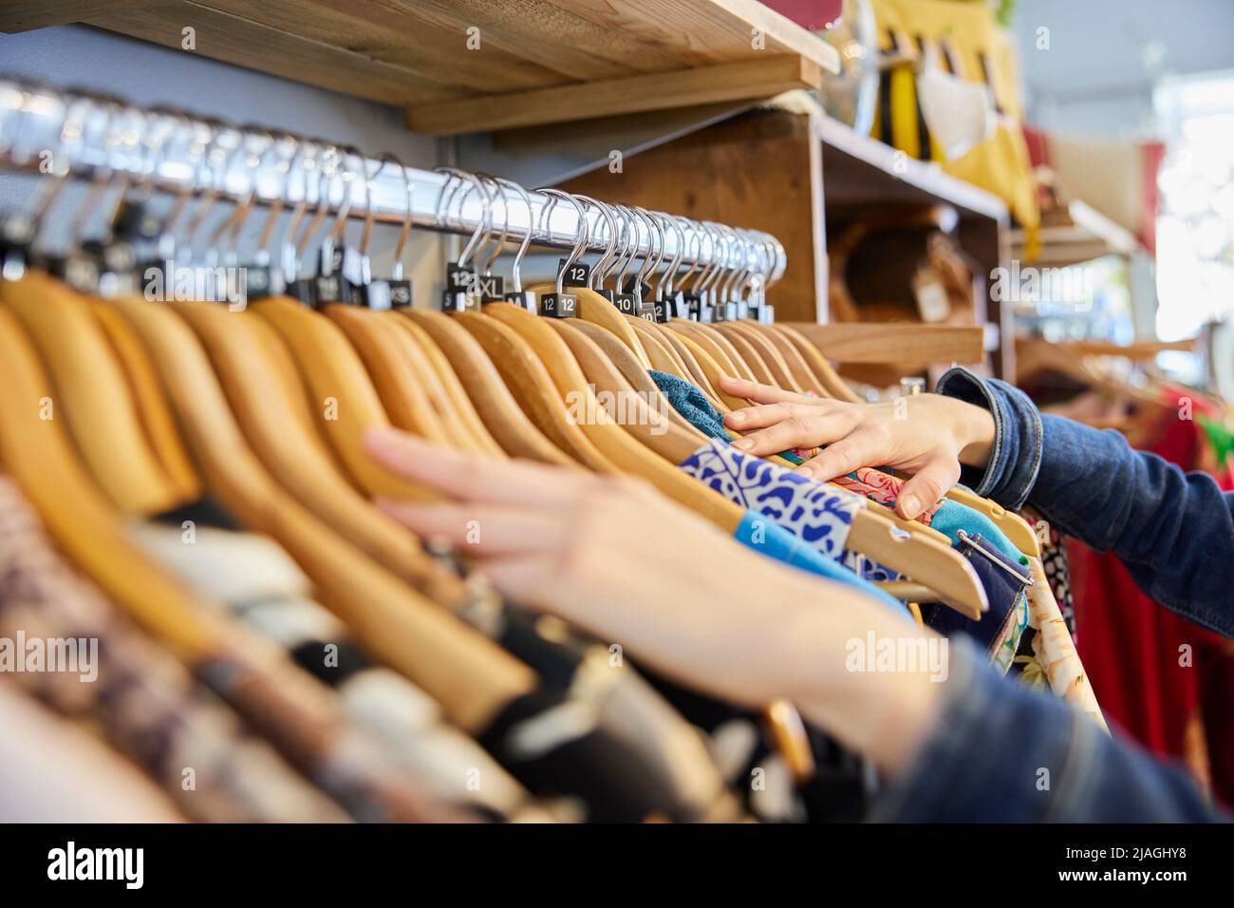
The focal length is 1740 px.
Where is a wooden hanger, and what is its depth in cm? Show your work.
Pixel: (324, 551)
Edge pixels: (116, 303), (490, 718)
Apparent size = sqrt((490 - 116)^2 + (718 - 303)^2) = 559 px
Real size: about 21.5 cm
Depth = focal length * real size / apparent size = 1740 * 21.5 / 559 = 66.9 cm
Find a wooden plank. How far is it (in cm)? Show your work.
Pixel: (618, 98)
Edge pixels: (407, 123), (818, 72)
Apparent size = sqrt((818 - 407)^2 + (123 - 72)^2) = 414 px
Real size: about 33.6 cm
Depth = focal length * real size / apparent size = 1740 * 33.6 / 414 = 141.2 cm
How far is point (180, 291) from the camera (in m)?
0.78
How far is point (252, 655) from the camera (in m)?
0.62
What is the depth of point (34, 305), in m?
0.69
